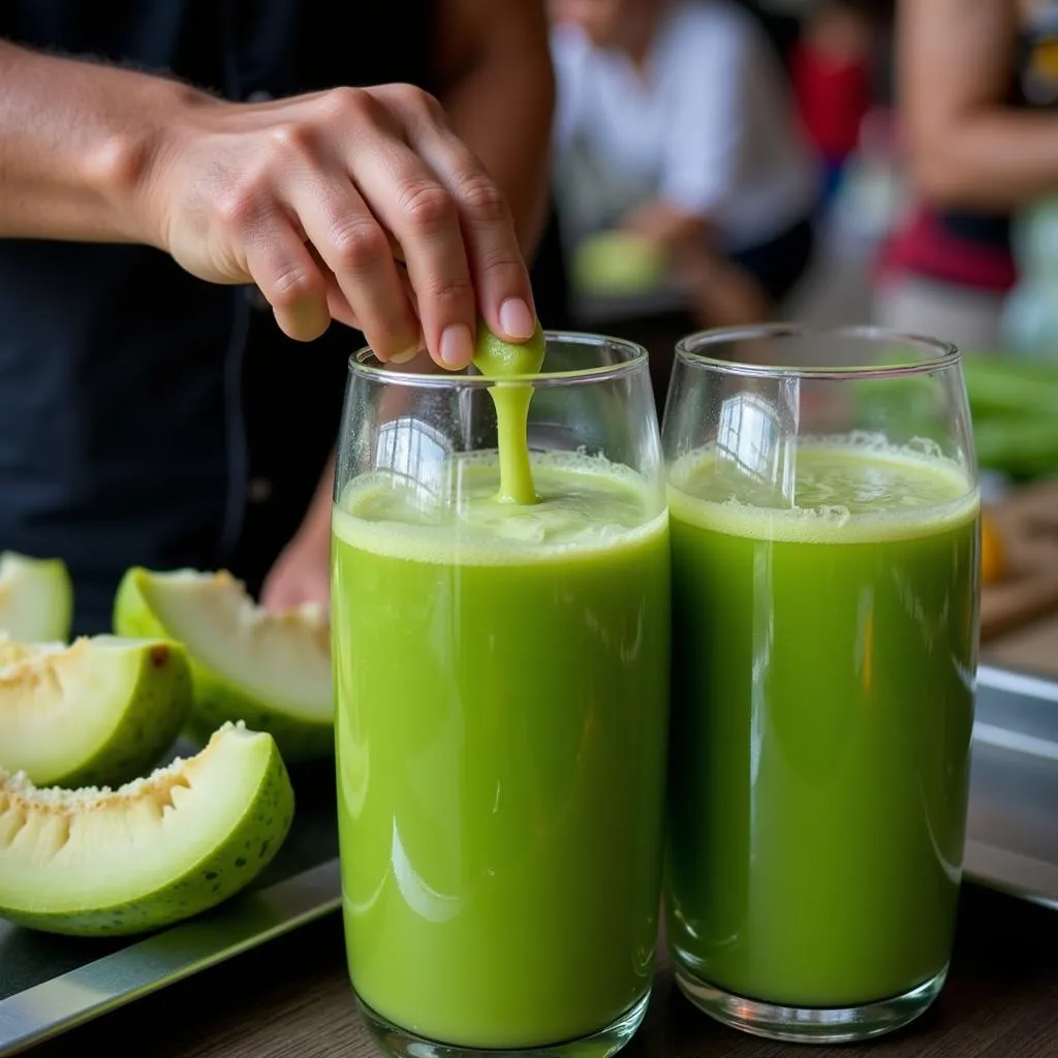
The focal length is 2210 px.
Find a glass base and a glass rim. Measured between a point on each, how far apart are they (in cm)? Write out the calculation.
Glass base: pixel (809, 1016), depth ≈ 48.8 cm
Glass rim: pixel (537, 379), depth ≈ 45.0 cm
Gap across the image ≈ 15.1 cm
Depth gap = 48.8 − 45.0 = 3.8 cm
Distance = √(gap across the image² + depth gap²) = √(15.1² + 3.8²) = 15.6 cm
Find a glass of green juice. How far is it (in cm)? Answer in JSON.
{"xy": [816, 674], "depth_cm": 47.5}
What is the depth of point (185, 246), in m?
0.494
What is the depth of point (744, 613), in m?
0.477
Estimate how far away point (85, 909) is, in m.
0.484
